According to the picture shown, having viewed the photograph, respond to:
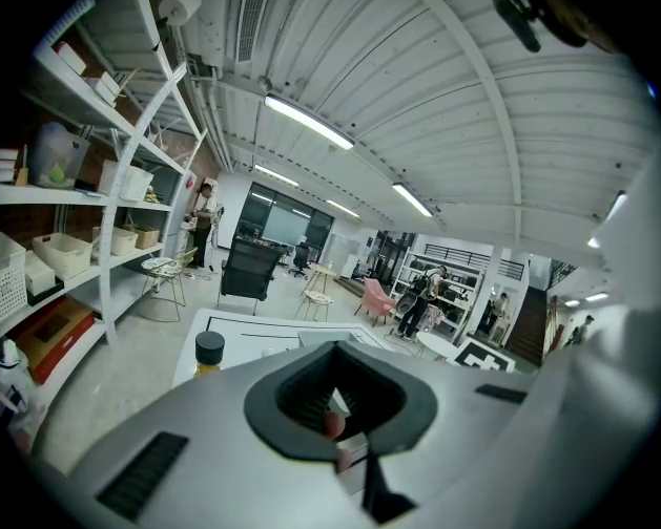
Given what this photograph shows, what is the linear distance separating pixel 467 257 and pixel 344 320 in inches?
162.60

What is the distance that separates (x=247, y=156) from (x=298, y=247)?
10.041ft

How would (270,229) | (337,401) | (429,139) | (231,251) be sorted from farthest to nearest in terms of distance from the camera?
1. (270,229)
2. (429,139)
3. (231,251)
4. (337,401)

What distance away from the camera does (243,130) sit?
8.357ft

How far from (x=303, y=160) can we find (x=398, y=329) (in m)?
4.199

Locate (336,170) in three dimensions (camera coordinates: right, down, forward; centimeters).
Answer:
(14.3, -213.4, 329.5)

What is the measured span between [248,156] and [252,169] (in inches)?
20.72

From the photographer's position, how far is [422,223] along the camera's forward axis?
3.973 meters

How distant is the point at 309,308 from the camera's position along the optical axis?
2.891m

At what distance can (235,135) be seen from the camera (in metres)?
2.769

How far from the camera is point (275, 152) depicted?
3228 millimetres

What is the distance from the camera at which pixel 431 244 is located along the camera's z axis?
4.679 metres

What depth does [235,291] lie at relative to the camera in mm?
1457

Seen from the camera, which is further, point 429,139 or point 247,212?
point 247,212

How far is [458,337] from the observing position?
9.308ft

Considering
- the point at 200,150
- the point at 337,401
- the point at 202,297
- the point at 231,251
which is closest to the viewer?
the point at 337,401

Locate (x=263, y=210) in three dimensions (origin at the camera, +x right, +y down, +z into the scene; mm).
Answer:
(-2014, -1628, 4427)

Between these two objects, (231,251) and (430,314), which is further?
(430,314)

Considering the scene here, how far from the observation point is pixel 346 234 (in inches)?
191.04

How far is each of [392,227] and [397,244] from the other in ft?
1.767

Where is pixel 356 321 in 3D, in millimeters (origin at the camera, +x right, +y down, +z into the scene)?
(512, 1119, 2977)

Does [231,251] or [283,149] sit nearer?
[231,251]

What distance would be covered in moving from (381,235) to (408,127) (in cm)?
333.8
